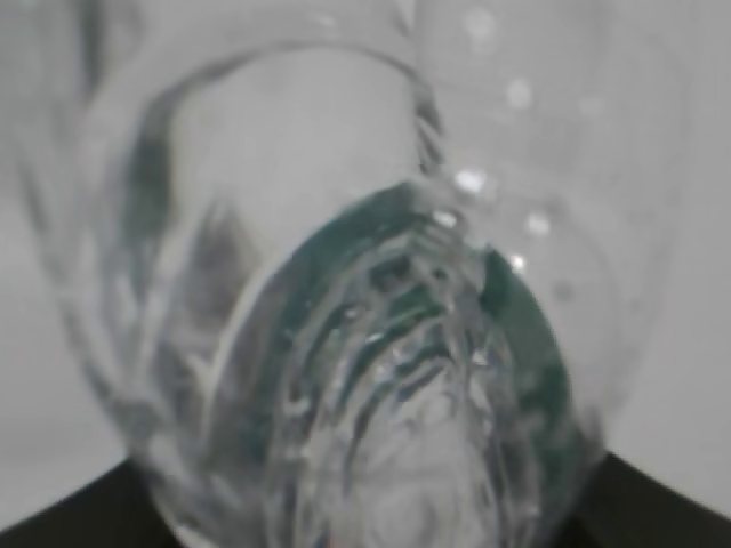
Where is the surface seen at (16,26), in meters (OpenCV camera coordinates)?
(-0.145, -0.093, 0.233)

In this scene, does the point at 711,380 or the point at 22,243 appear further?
the point at 711,380

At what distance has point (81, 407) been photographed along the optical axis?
0.854ft

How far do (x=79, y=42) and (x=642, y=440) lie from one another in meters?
0.363

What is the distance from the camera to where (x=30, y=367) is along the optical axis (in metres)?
0.240

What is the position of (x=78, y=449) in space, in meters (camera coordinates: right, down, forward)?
(-0.133, 0.090, 0.259)

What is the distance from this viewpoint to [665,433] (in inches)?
12.81

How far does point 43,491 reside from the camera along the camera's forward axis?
0.805 feet

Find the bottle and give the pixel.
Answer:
(377, 344)

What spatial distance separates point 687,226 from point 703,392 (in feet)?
0.337

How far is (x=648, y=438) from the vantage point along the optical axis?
32.8 centimetres

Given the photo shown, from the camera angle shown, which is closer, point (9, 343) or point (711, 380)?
point (9, 343)

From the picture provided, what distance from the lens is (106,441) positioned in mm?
271

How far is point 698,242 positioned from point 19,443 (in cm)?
38.2

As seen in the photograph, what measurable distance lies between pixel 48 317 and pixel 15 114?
0.087 m

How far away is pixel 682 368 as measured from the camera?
334 millimetres

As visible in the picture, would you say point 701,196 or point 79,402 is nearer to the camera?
point 79,402

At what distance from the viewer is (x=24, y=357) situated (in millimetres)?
238
